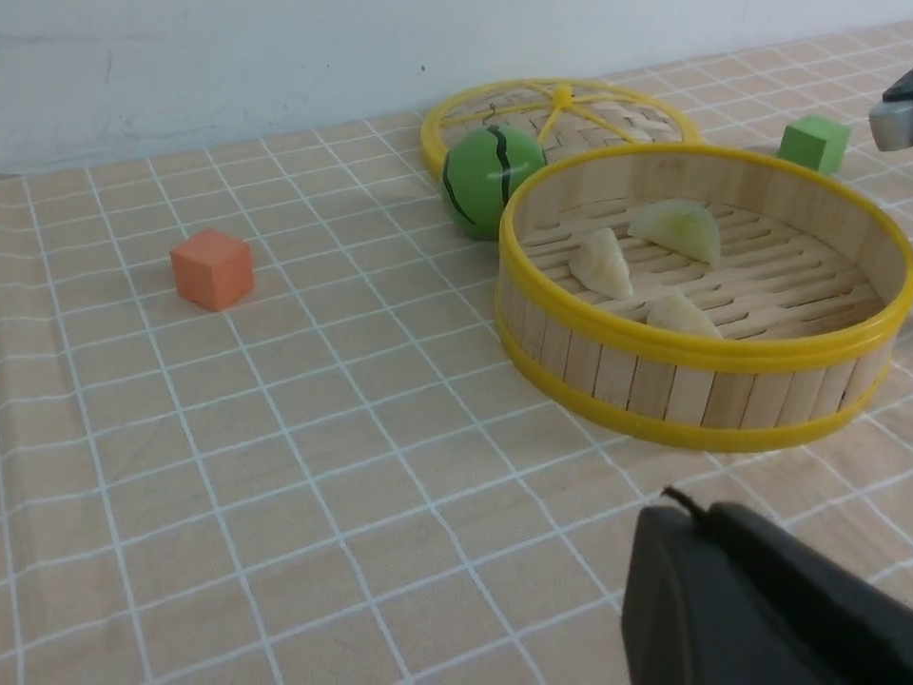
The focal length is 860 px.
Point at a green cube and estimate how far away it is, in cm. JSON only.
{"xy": [813, 144], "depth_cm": 62.3}
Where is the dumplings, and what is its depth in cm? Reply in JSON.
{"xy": [602, 265], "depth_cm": 50.2}
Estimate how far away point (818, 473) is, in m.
0.438
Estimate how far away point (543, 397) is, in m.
0.482
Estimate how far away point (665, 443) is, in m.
0.452
